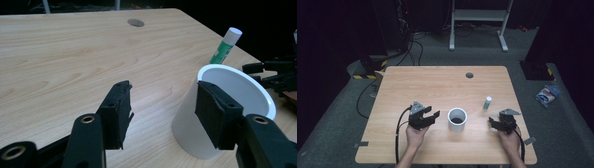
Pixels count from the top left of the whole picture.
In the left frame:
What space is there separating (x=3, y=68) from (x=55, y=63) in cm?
7.6

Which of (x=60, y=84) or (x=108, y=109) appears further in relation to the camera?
(x=60, y=84)

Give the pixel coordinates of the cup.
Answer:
(183, 129)

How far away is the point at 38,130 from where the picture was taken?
0.627ft

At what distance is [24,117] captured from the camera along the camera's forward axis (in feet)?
0.638

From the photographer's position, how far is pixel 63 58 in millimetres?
318

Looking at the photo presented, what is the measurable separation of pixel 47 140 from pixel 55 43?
0.781 feet

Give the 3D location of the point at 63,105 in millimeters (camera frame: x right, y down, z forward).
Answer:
(-132, 34, 234)

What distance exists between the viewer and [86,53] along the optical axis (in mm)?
372

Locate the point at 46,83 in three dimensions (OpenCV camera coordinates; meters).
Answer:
(-0.169, -0.001, 0.248)

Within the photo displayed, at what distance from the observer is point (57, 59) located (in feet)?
1.007

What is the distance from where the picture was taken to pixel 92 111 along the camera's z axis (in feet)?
0.829

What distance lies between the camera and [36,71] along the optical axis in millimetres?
257

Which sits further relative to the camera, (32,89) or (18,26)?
(18,26)

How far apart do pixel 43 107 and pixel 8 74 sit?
79 millimetres

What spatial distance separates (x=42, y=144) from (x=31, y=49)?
0.200m

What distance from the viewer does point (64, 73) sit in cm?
28.6

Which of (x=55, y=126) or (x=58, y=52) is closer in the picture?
(x=55, y=126)
